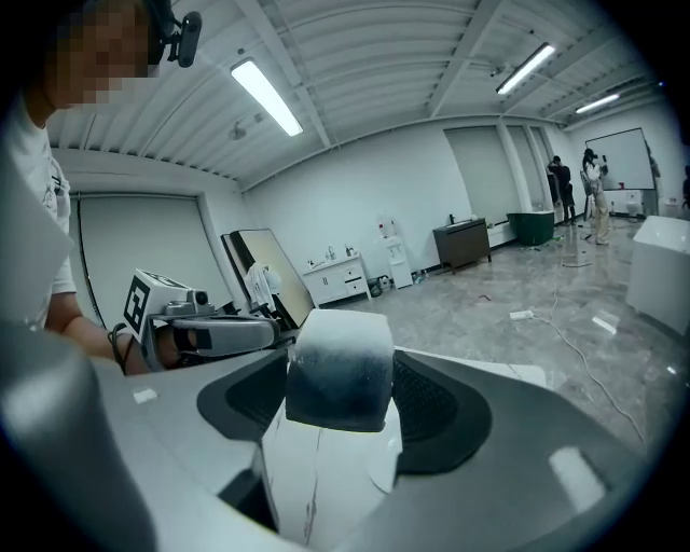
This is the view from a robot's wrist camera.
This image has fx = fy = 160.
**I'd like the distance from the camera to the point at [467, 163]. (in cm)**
245.0cm

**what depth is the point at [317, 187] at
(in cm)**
288.0cm

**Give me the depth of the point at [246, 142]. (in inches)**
73.1in

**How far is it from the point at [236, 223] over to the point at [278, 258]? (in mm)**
1053mm

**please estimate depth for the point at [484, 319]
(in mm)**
1266mm

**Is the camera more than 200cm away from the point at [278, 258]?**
yep

